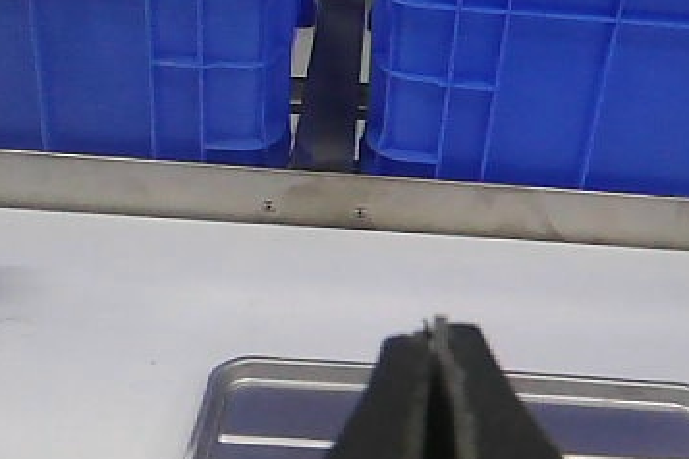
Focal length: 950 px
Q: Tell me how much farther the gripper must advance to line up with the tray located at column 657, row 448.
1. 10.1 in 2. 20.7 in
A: 1
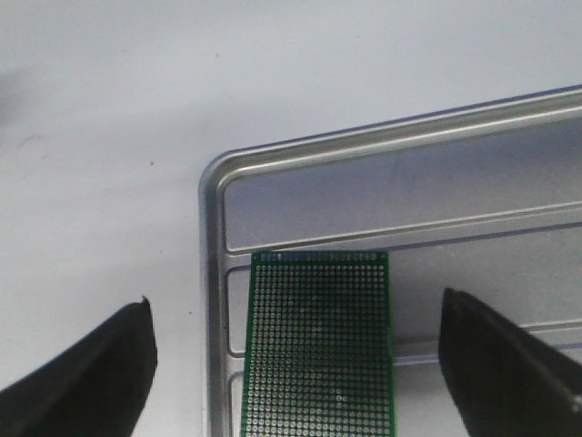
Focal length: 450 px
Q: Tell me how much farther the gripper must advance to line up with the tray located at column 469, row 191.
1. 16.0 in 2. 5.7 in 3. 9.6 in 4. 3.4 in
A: 4
